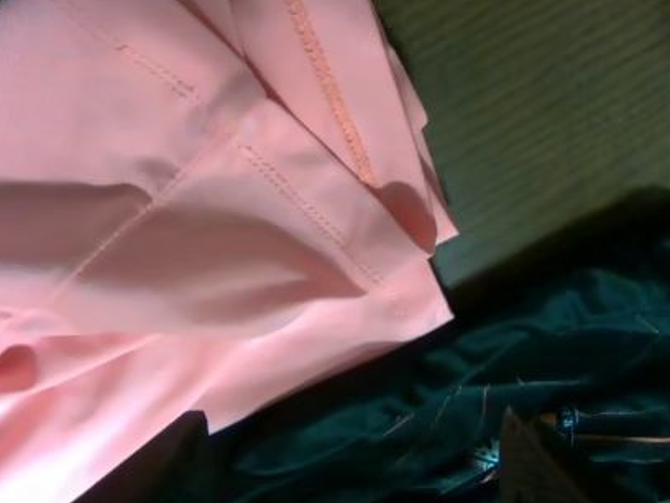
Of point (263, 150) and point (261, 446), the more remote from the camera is point (261, 446).
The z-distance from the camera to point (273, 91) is 0.15 meters.
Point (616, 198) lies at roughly 0.19 meters from the camera.
